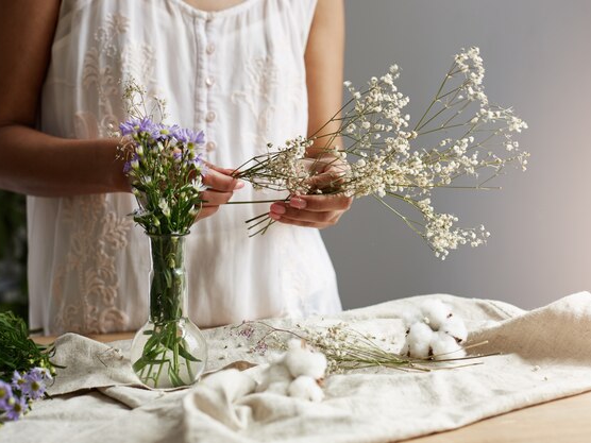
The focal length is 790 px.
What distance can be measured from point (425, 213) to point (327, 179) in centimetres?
16

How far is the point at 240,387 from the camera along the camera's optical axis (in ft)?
3.03

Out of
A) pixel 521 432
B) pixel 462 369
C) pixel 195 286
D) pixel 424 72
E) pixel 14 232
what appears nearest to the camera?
pixel 521 432

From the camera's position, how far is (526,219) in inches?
80.4

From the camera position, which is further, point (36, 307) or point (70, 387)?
point (36, 307)

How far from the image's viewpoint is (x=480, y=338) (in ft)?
3.99

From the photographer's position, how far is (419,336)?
113 cm

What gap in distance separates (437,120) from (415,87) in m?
0.11

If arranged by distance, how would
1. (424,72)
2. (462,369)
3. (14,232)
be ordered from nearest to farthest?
(462,369)
(424,72)
(14,232)

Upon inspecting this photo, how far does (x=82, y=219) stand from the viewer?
156 centimetres

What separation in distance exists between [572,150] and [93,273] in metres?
1.18

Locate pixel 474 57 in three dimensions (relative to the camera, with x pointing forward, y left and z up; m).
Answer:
(1.15, -0.26, 0.24)

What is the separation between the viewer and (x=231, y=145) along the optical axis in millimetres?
1628

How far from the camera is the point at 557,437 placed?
34.5 inches

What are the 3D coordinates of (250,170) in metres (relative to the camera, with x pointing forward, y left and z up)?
(1.16, 0.07, 0.08)

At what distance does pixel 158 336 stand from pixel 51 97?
0.73 meters

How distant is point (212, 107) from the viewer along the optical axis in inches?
62.9

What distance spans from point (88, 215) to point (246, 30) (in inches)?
19.3

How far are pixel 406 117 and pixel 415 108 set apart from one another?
113cm

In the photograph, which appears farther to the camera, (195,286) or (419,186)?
(195,286)

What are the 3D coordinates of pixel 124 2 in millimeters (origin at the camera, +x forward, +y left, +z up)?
(1516, 328, 421)

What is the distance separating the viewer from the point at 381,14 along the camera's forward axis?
2248mm

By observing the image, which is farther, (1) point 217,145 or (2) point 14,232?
(2) point 14,232
